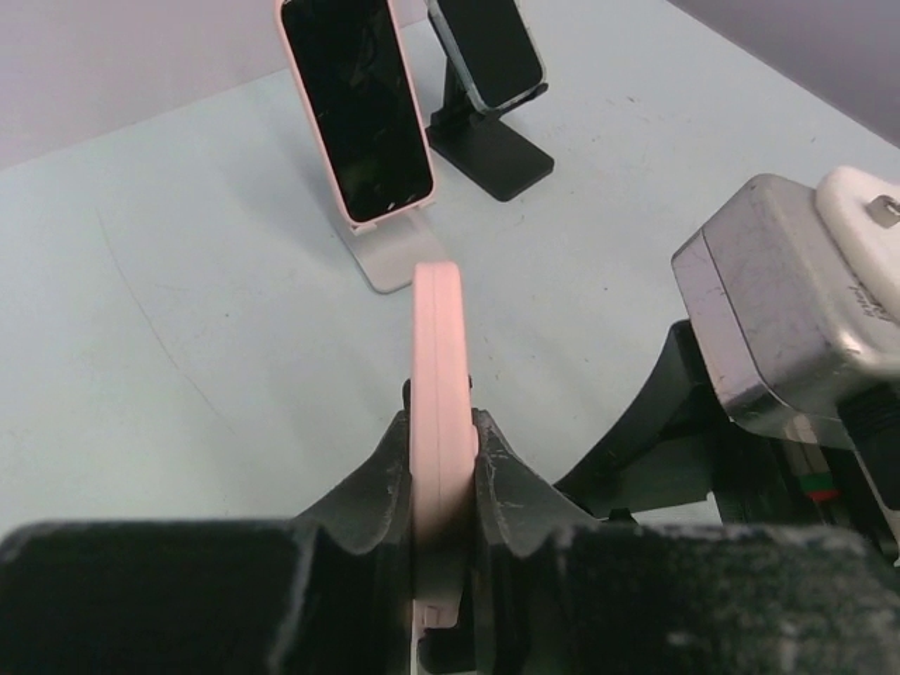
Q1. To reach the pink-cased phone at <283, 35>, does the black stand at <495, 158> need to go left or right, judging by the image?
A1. Left.

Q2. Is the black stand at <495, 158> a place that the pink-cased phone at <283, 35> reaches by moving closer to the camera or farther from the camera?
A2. Farther.

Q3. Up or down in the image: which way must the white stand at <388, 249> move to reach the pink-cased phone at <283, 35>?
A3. Up.

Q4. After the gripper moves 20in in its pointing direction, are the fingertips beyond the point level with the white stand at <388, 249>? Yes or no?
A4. Yes.

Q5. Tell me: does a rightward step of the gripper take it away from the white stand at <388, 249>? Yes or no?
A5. Yes.

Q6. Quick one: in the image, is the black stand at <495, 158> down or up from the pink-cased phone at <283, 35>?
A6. Down.

